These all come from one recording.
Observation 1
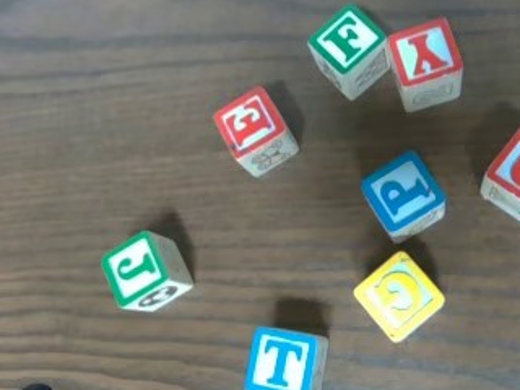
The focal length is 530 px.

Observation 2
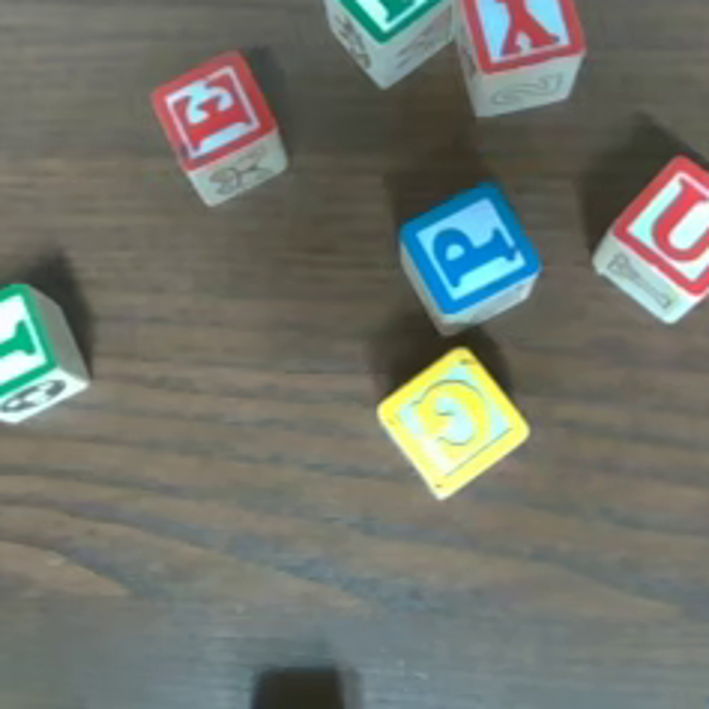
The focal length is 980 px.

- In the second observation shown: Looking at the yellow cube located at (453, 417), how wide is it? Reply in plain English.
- Roughly 3.1 cm.
